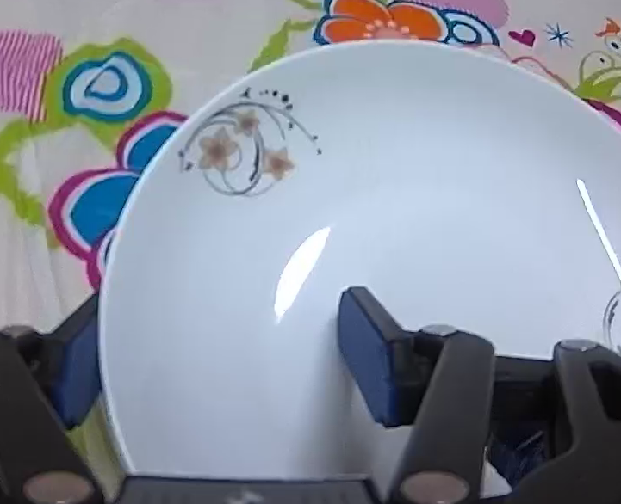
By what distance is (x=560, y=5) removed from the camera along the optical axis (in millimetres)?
345

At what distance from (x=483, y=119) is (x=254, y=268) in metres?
0.084

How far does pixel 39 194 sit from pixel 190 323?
0.098m

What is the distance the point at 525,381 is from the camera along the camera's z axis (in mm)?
100

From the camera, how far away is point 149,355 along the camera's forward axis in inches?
5.36

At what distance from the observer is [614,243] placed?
18.4cm

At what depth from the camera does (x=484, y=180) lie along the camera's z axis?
0.626ft

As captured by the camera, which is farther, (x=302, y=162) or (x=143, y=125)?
(x=143, y=125)

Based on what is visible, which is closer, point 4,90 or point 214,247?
point 214,247

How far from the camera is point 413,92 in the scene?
185 mm

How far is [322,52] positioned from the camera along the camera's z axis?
0.566 ft

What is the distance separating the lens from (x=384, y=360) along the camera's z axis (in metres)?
0.124

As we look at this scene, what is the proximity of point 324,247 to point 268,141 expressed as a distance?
3.3cm

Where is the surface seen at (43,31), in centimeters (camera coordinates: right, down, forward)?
(-11.5, -9.3, 24.7)

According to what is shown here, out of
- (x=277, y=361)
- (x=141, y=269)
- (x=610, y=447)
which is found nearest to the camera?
(x=610, y=447)

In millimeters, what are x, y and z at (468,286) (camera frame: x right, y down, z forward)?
(46, 11, 182)

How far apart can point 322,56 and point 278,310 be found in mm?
71

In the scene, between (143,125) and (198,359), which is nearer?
(198,359)

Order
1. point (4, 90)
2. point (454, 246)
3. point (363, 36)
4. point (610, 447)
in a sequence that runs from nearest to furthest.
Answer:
point (610, 447) < point (454, 246) < point (4, 90) < point (363, 36)

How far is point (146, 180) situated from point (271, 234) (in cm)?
4.0

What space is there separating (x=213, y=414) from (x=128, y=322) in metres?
0.030

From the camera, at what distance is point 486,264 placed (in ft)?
0.606

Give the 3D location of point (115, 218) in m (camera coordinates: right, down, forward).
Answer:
(-0.067, -0.011, 0.214)
